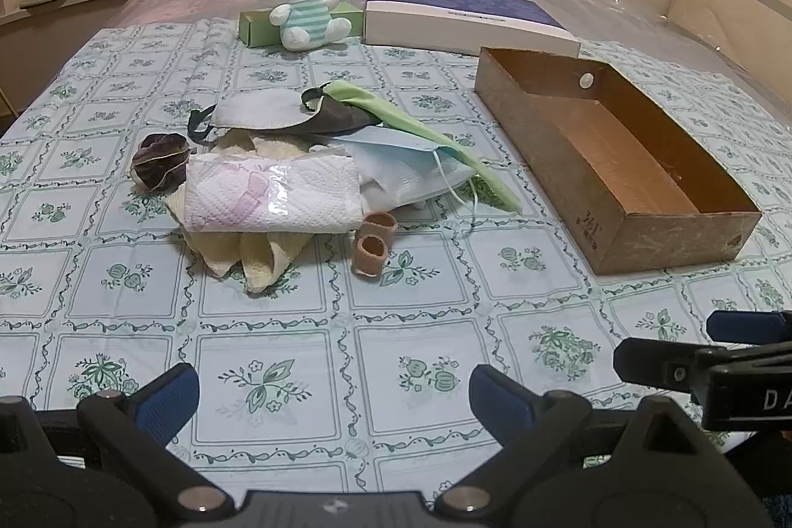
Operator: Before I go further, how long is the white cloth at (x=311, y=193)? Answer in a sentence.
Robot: My estimate is 138 millimetres.
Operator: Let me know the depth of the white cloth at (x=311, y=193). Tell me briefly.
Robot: 303 millimetres or so.
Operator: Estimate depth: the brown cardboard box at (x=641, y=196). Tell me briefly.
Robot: Depth: 406 millimetres.
